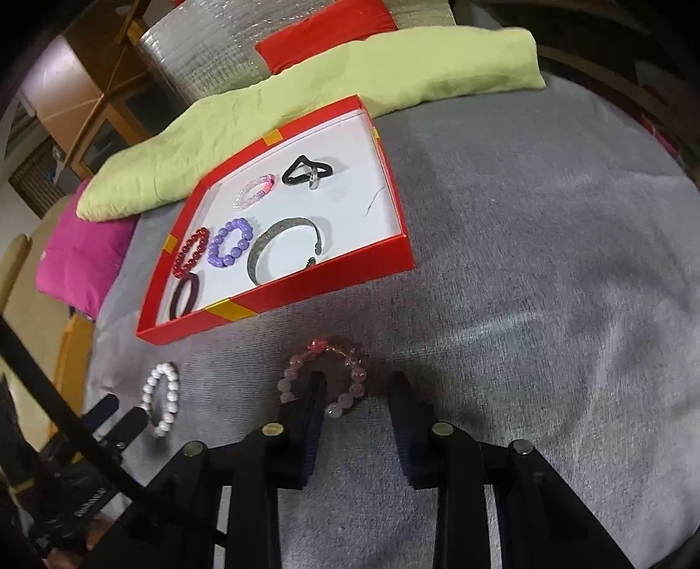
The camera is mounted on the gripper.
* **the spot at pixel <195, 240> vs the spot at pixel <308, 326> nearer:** spot at pixel <308, 326>
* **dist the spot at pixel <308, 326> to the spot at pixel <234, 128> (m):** 0.35
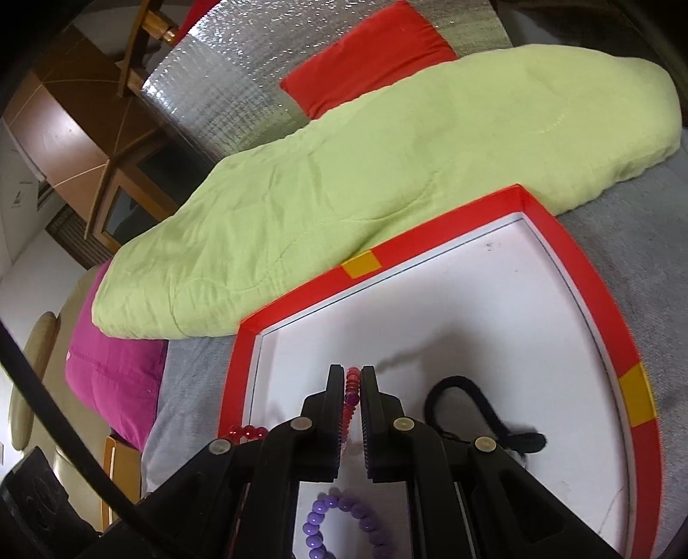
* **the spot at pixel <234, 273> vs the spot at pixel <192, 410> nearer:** spot at pixel <234, 273>
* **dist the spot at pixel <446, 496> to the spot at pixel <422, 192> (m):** 0.18
